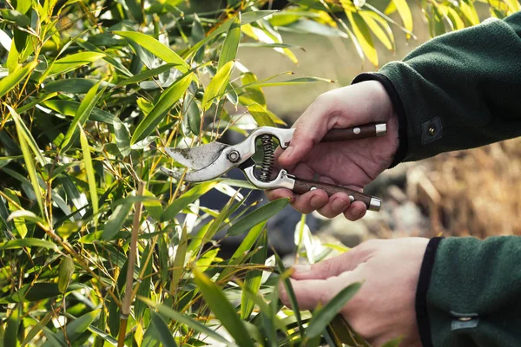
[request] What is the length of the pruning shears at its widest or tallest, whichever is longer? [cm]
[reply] 20.3 centimetres
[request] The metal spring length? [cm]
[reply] 4.3 centimetres
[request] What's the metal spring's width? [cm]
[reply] 1.1 centimetres
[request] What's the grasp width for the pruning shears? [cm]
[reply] 5.5 centimetres
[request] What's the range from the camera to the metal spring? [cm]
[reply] 96.2 centimetres
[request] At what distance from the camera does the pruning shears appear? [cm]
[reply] 96.5 centimetres
